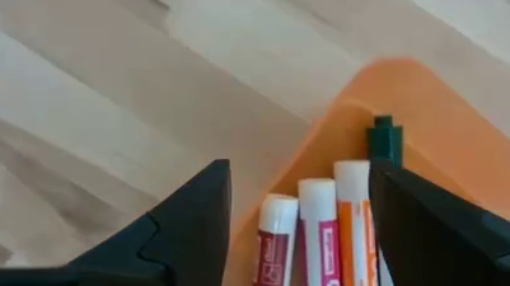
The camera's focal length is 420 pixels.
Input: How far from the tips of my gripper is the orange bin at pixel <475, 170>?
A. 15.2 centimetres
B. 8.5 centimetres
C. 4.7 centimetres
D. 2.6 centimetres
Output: A
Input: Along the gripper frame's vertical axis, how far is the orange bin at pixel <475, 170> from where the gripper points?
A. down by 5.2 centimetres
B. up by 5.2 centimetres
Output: A
